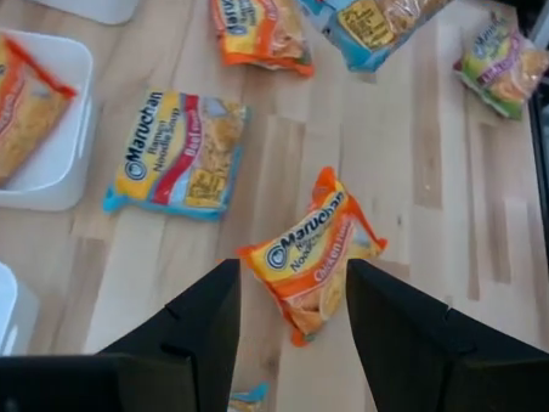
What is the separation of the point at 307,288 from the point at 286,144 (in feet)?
0.573

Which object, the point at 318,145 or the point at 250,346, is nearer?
the point at 250,346

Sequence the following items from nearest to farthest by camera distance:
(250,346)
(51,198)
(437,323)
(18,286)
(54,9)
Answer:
(437,323) → (18,286) → (51,198) → (250,346) → (54,9)

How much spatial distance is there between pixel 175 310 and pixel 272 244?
25.2 centimetres

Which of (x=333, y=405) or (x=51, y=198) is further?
(x=333, y=405)

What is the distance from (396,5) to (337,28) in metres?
0.043

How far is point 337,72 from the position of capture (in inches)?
19.63

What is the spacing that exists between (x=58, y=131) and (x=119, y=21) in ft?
0.496

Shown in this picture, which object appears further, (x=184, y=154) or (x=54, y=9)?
(x=54, y=9)

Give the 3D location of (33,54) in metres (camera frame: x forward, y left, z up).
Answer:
(0.339, 0.214, 0.135)

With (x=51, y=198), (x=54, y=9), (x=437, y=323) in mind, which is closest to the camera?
(x=437, y=323)

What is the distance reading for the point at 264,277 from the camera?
0.333 m

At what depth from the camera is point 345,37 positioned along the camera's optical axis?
0.880ft

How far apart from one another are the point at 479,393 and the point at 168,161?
0.347 metres

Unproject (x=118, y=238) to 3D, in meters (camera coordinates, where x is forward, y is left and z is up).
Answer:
(0.364, 0.148, -0.031)

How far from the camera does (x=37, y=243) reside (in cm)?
34.4

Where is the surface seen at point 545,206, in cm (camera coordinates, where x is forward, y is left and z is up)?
(50.9, -34.3, 0.0)

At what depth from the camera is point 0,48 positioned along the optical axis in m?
0.304

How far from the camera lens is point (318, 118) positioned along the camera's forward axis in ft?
1.536

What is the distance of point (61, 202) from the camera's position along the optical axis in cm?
33.6

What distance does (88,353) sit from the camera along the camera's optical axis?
1.072 ft

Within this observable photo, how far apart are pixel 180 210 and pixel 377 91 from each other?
11.72 inches

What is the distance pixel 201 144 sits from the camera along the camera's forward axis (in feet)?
1.247
